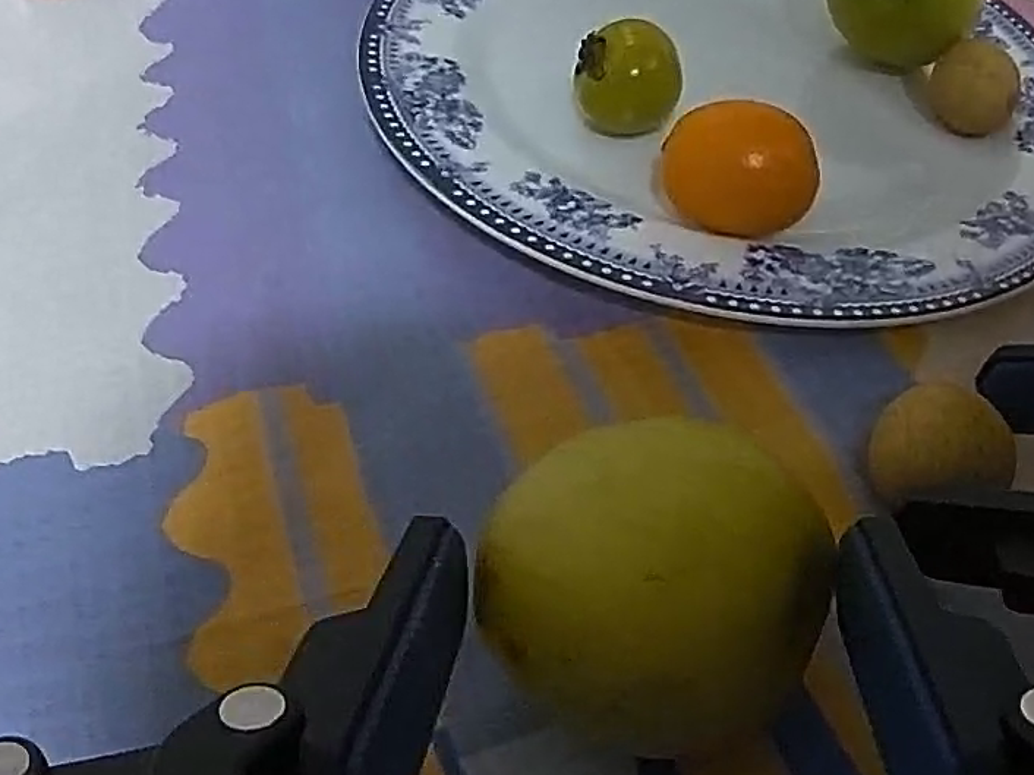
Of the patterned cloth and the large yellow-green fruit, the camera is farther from the patterned cloth.
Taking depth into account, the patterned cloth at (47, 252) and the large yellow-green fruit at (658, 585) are seventeen centimetres apart.
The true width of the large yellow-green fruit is five centimetres.
